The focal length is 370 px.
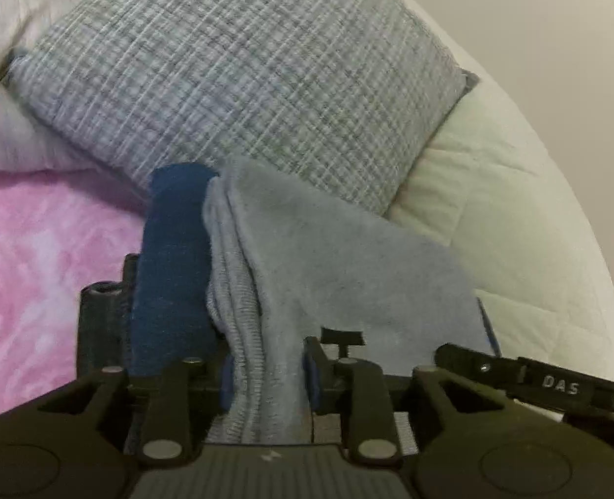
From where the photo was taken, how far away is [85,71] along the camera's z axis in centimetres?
23.7

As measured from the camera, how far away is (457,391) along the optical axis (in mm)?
86

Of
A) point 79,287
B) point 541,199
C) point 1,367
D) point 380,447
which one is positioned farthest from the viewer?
point 541,199

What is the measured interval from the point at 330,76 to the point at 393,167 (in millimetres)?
117

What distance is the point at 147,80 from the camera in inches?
10.15

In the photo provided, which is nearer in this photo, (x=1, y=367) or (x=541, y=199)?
(x=1, y=367)

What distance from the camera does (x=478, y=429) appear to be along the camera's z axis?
0.212 feet

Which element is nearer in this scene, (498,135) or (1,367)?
(1,367)

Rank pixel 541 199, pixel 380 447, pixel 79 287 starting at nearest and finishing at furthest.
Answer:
pixel 380 447 → pixel 79 287 → pixel 541 199

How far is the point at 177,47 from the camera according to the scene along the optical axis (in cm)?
26.0

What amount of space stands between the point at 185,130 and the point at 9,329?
0.732ft

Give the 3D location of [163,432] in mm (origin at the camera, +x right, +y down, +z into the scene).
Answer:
(-29, 37, 63)

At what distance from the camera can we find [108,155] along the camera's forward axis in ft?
0.904

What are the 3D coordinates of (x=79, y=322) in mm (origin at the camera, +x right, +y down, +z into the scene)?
(-184, 58, 250)

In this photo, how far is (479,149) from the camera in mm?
414

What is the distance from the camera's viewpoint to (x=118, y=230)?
32.0 centimetres

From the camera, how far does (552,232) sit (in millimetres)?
361

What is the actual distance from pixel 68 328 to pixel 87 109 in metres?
0.185

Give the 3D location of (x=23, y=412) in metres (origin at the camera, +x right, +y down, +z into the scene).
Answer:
(-0.063, 0.036, 0.057)

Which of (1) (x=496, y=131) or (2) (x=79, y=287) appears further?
(1) (x=496, y=131)

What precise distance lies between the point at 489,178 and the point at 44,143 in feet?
1.588

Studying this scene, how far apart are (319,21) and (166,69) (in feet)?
0.502

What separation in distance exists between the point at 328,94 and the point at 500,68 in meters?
0.407
